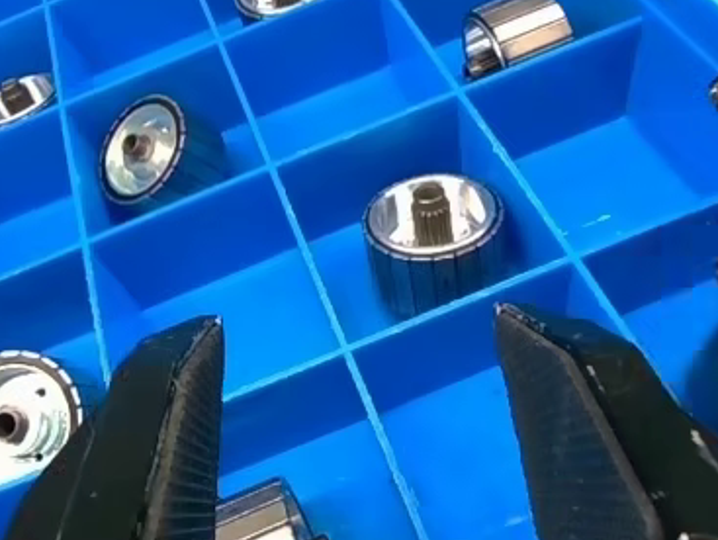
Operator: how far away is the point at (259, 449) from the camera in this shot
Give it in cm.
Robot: 17.9
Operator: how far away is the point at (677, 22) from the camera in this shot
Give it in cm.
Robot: 18.1
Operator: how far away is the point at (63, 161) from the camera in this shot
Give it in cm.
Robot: 23.1
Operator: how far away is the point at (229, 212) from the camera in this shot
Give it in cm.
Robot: 19.7
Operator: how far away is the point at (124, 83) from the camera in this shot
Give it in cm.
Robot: 22.0
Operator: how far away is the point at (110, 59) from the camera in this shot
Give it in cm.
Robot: 26.3
